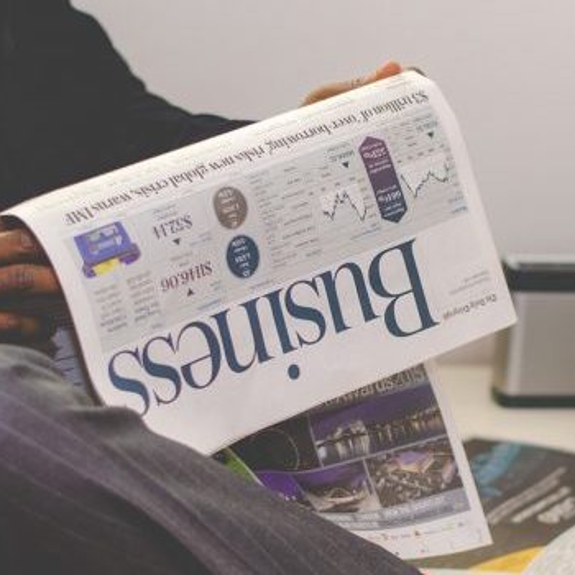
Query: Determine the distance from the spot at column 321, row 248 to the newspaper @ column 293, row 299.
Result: 0.04 m
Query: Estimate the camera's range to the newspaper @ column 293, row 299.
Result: 1.39 m
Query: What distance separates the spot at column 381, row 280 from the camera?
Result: 1.42 m
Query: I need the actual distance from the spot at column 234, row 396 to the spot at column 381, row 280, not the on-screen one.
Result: 0.14 m
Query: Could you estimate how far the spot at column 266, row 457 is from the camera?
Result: 1.44 m
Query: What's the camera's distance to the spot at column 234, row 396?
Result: 1.37 m
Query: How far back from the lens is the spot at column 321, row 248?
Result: 1.40 m
